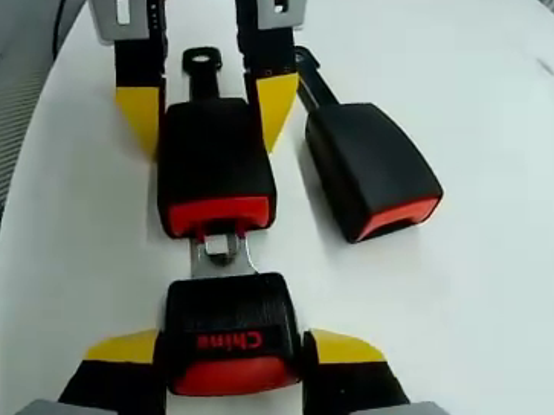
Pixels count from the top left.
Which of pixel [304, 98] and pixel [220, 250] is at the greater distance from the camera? pixel [304, 98]
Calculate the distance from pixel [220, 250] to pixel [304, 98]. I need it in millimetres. 117 millimetres
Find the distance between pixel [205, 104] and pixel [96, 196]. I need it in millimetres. 75 millimetres
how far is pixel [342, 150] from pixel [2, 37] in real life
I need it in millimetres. 289 millimetres
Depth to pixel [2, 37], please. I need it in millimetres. 174 millimetres
